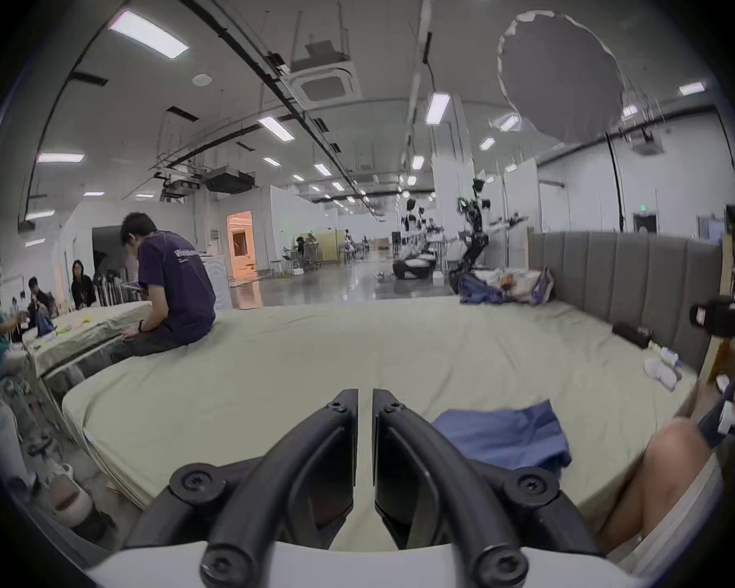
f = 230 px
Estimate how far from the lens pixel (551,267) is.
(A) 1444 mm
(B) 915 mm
B
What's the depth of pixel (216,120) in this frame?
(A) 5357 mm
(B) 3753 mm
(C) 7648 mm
B
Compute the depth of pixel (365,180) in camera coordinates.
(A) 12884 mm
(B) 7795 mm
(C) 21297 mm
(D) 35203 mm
B
